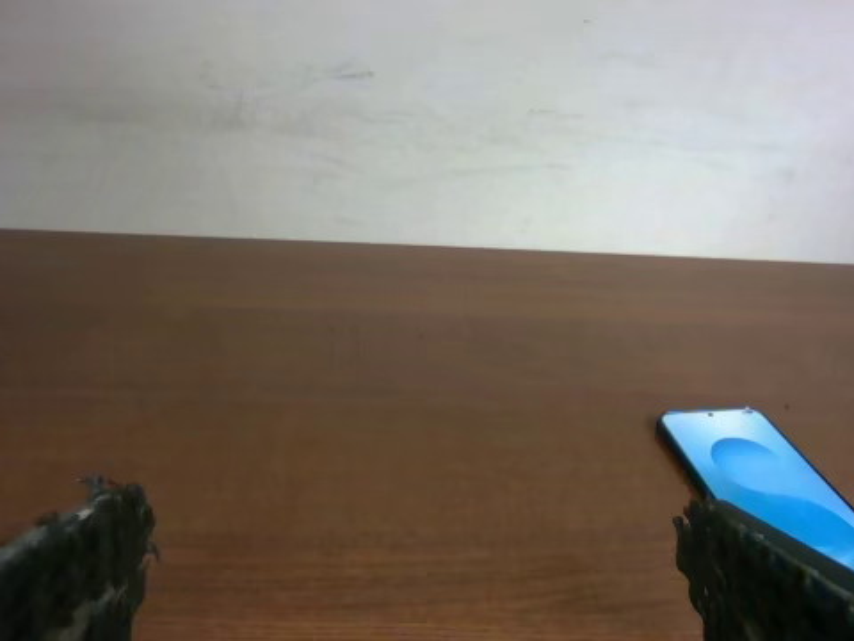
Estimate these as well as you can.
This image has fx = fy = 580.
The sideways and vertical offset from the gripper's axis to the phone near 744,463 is 19 cm to the right and 16 cm down.
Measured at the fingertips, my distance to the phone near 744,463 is 32 cm.
